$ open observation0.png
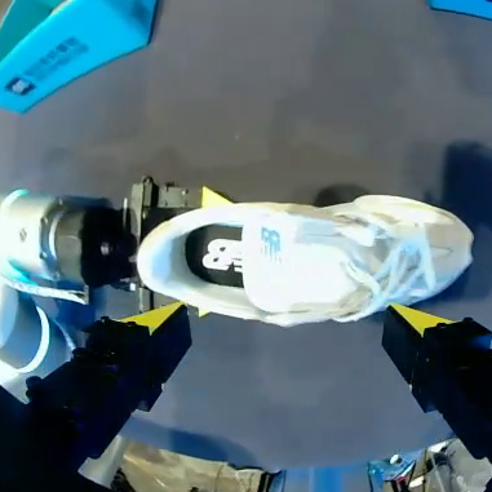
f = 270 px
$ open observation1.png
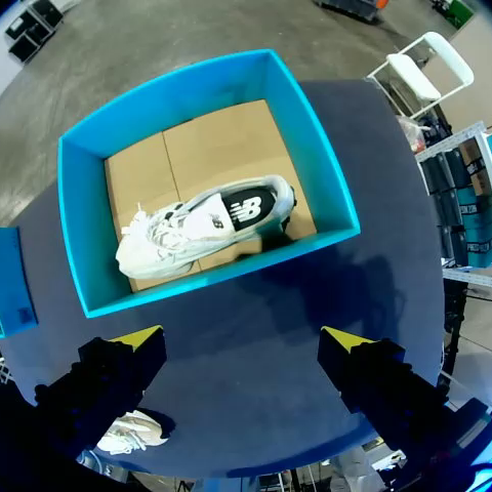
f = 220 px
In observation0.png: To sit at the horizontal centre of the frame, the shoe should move left.
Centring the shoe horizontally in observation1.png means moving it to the right.
